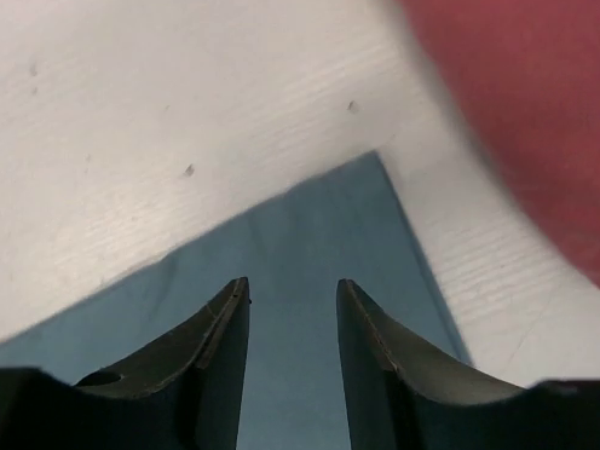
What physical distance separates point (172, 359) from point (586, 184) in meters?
0.140

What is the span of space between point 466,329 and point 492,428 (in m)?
0.176

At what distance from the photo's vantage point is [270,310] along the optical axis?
0.706ft

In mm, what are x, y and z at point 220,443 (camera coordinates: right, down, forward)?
(-16, 44, 96)

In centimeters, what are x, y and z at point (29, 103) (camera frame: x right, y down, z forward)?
(-12.1, -5.5, 21.2)

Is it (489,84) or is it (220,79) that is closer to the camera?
(489,84)

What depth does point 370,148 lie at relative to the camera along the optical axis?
19.6 cm

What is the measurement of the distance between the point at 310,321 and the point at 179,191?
82mm

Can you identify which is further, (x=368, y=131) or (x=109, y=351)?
(x=109, y=351)

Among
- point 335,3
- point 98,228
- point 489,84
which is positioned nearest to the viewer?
point 489,84

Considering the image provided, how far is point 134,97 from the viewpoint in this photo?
8.07 inches

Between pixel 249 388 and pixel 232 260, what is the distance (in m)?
0.063

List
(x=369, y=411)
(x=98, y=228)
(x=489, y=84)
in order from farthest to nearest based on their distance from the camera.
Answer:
1. (x=98, y=228)
2. (x=489, y=84)
3. (x=369, y=411)

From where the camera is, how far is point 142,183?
212 millimetres

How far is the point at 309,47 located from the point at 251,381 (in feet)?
0.495

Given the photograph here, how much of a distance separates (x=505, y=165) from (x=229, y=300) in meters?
0.110

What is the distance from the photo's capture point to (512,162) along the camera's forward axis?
165 millimetres

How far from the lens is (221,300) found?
0.398 ft

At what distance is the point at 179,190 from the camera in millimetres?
210

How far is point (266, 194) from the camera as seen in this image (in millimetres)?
205

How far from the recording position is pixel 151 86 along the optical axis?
0.203 metres

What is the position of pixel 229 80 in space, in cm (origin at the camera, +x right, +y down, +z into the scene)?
(-2.9, -6.0, 19.8)

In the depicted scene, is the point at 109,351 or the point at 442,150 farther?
the point at 109,351
